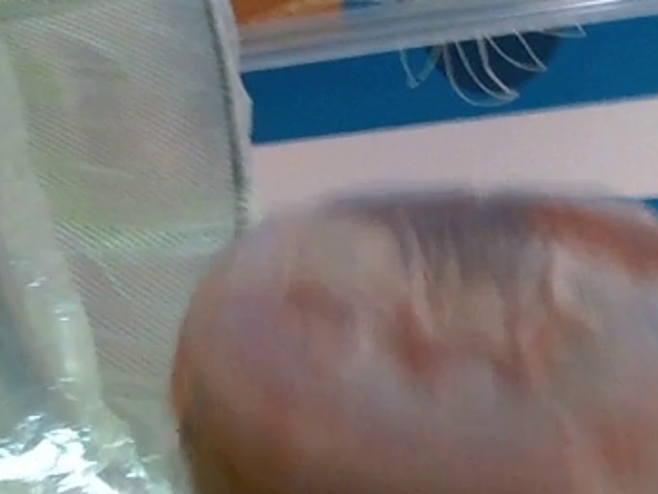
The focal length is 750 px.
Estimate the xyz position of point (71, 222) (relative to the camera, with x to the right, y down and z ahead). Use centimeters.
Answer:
(-13.6, -1.3, 39.0)

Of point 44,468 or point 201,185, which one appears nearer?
point 44,468

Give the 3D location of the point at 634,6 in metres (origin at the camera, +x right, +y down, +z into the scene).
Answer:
(0.342, -0.270, 0.837)

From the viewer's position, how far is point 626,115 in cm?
83.4

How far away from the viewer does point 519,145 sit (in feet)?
2.780

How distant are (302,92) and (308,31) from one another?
0.238 ft

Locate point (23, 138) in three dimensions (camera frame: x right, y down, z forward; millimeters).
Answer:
(-59, -21, 140)

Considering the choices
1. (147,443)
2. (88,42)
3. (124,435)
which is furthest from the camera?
(88,42)

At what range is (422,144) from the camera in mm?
863

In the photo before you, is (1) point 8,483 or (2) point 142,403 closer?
(1) point 8,483

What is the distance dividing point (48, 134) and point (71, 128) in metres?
0.014

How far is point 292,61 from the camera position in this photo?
2.925 ft

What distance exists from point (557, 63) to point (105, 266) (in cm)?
63.7

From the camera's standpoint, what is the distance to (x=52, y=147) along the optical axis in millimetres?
392

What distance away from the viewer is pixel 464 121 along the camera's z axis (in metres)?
0.858

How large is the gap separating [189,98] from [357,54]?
0.530m

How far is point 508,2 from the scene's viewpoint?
0.843m

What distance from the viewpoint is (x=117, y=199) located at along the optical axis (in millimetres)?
389

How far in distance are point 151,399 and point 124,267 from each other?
0.082 meters

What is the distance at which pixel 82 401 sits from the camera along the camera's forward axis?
15.8 cm

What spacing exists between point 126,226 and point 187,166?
0.044m

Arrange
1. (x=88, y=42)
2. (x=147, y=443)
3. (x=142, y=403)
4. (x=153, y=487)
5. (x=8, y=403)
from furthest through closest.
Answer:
(x=88, y=42)
(x=142, y=403)
(x=147, y=443)
(x=153, y=487)
(x=8, y=403)

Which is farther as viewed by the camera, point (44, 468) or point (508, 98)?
point (508, 98)
